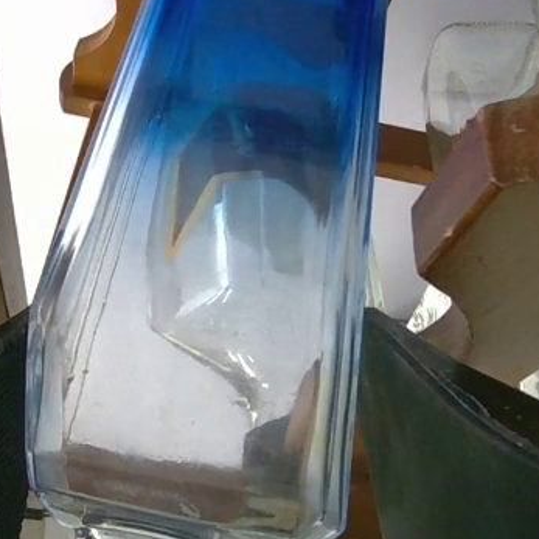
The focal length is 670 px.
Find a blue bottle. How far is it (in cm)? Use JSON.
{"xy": [194, 328], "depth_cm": 11.8}
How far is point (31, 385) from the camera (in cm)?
11.6
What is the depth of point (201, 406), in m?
0.113
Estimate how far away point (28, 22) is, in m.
0.458
